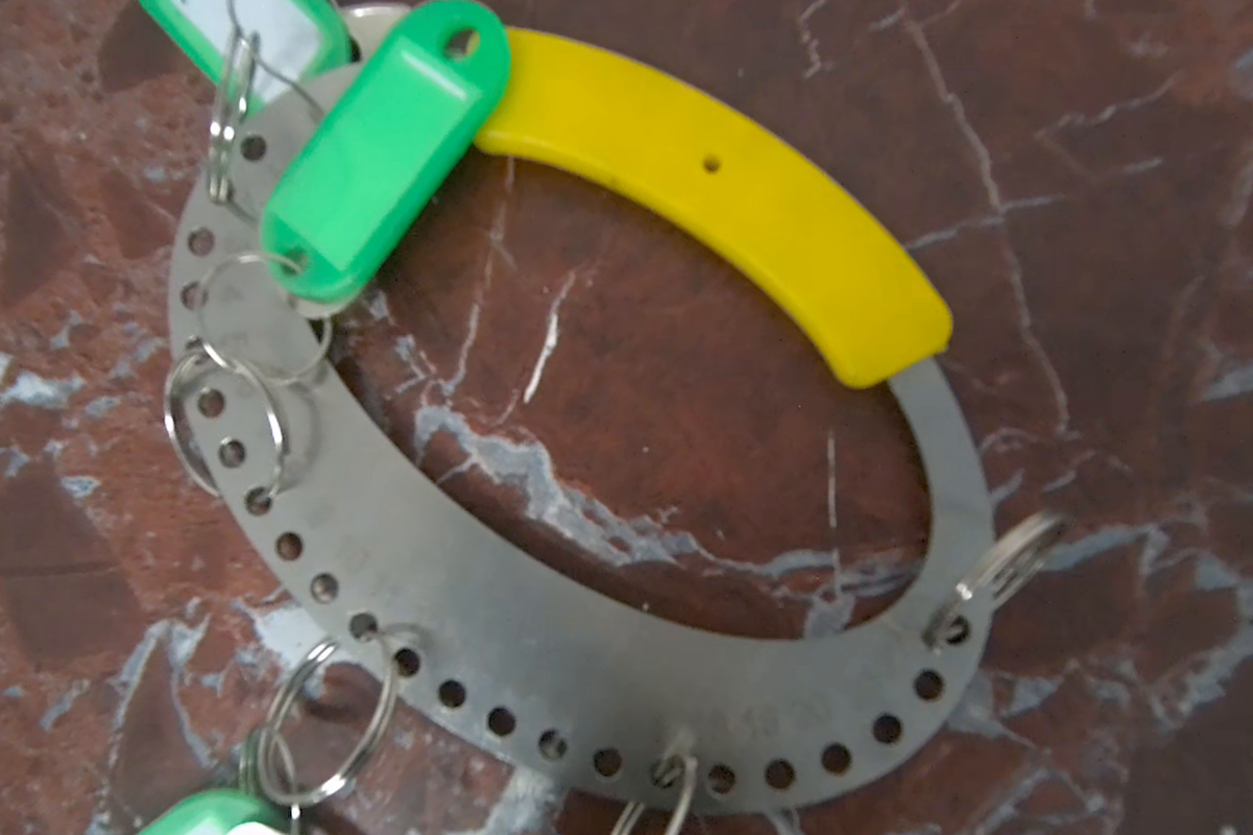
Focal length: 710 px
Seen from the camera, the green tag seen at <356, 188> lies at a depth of ten centimetres.
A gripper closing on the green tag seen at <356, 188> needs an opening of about two centimetres.
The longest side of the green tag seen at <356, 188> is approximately five centimetres.
